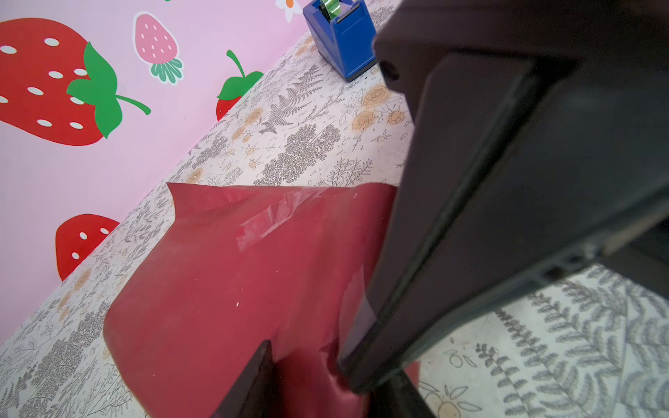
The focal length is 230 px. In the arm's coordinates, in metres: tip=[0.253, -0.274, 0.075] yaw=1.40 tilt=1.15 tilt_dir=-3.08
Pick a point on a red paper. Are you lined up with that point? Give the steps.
Red paper: at (259, 257)
Where the gripper would land if lowered straight down: (322, 354)
Gap right in the image: about -0.033 m
Gap up in the image: about 0.045 m
Image right, in the arm's axes = (cos(yaw), sin(yaw)) = (cos(1.40), sin(1.40)) = (0.170, 0.985)
Image up, in the arm's axes = (-sin(yaw), cos(yaw)) = (-0.985, 0.170)
Move = gap right * image right + gap up * image up = -0.033 * (0.170, 0.985) + 0.045 * (-0.985, 0.170) = (-0.050, -0.025) m
New position = tip + move = (0.253, -0.274) + (-0.050, -0.025) = (0.203, -0.299) m
Distance to move = sqrt((-0.050)^2 + (-0.025)^2) = 0.056 m
Lined up (within 0.02 m)? 0.056 >= 0.02, so no
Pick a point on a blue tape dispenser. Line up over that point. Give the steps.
Blue tape dispenser: at (340, 23)
Where the gripper would land if lowered straight down: (322, 354)
Gap right in the image: about 0.023 m
Gap up in the image: about 0.335 m
Image right, in the arm's axes = (cos(yaw), sin(yaw)) = (cos(1.40), sin(1.40)) = (0.170, 0.985)
Image up, in the arm's axes = (-sin(yaw), cos(yaw)) = (-0.985, 0.170)
Move = gap right * image right + gap up * image up = 0.023 * (0.170, 0.985) + 0.335 * (-0.985, 0.170) = (-0.326, 0.080) m
New position = tip + move = (0.253, -0.274) + (-0.326, 0.080) = (-0.073, -0.194) m
Distance to move = sqrt((-0.326)^2 + 0.080^2) = 0.336 m
Lined up to begin with (within 0.02 m)? 0.336 >= 0.02, so no
